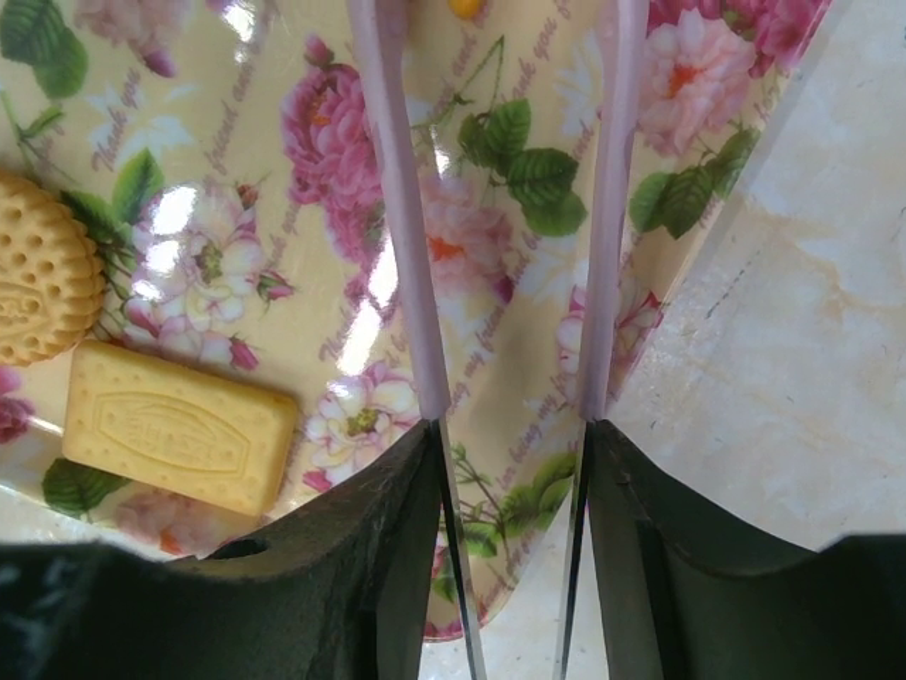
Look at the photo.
Operator: Would a rightward motion of the gripper carry it toward the brown snack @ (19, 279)? True or false?
Robot: False
Operator: Spatially speaking, is the gripper on the right-hand side of the floral tray @ (173, 106)? True or false?
Robot: True
Operator: which way does the floral tray @ (173, 106) move in the image to get to the brown snack, up or down?
Robot: Down
